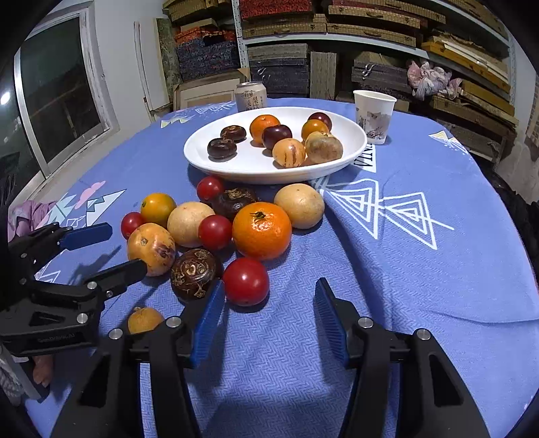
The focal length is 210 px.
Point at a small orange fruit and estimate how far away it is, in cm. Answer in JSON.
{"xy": [145, 319], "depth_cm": 10.7}
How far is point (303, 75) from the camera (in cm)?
102.2
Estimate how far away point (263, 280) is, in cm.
12.4
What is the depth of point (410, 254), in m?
0.144
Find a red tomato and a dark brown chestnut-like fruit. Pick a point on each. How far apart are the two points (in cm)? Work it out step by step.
Red tomato: pixel (246, 281), depth ≈ 12.1 cm
Dark brown chestnut-like fruit: pixel (195, 274), depth ≈ 13.0 cm
Offset in the image plane ≈ 3.6 cm
Depth offset = 13.0 − 12.1 = 0.9 cm
Total distance = √(offset in the image plane² + depth offset²) = √(3.6² + 0.9²) = 3.7 cm
